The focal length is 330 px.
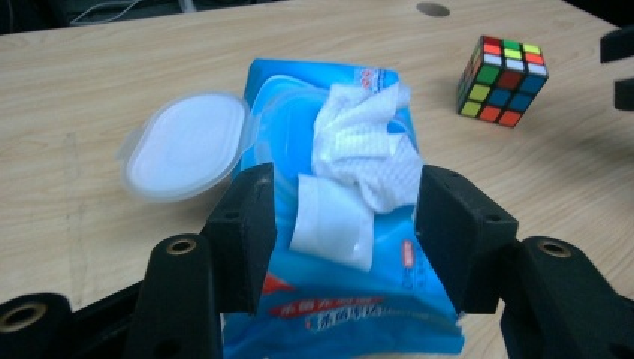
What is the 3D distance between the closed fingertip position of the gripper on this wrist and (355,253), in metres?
0.036

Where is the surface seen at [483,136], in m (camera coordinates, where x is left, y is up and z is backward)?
(-0.156, 0.040, -0.302)

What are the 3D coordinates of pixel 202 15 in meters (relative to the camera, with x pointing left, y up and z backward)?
(0.146, 0.210, -0.412)

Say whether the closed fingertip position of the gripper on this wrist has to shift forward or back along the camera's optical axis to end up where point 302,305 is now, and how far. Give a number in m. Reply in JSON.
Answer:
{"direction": "forward", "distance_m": 0.023}

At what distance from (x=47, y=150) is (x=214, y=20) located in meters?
0.250

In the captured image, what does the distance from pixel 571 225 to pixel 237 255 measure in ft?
0.888

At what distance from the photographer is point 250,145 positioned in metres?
0.177

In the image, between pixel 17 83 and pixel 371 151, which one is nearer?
pixel 371 151

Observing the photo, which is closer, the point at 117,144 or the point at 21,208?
the point at 21,208

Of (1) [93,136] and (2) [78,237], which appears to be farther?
(1) [93,136]

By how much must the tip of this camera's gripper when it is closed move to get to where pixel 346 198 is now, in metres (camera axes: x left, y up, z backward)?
(-0.004, -0.001, -0.037)

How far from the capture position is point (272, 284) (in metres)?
0.134

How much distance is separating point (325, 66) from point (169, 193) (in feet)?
0.467

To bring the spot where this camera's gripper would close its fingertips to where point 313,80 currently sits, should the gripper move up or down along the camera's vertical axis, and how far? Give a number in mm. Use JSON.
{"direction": "up", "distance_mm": 77}

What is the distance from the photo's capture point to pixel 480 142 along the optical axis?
0.970 ft

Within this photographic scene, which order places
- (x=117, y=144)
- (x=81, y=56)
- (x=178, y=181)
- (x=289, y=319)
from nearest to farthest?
(x=289, y=319), (x=178, y=181), (x=117, y=144), (x=81, y=56)

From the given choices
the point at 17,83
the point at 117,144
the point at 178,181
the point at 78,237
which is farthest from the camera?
the point at 17,83

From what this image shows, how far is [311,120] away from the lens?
0.197 metres

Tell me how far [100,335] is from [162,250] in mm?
18

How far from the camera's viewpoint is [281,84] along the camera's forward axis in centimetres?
21.5

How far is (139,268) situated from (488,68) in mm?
309

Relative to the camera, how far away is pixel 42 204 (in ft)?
0.730

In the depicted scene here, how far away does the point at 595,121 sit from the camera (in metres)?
0.329

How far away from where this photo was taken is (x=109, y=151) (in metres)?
0.256

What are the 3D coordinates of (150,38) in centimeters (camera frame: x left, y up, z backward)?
(19.1, 16.2, -36.9)

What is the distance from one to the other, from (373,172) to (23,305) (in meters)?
0.134

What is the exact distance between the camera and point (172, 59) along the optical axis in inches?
13.57
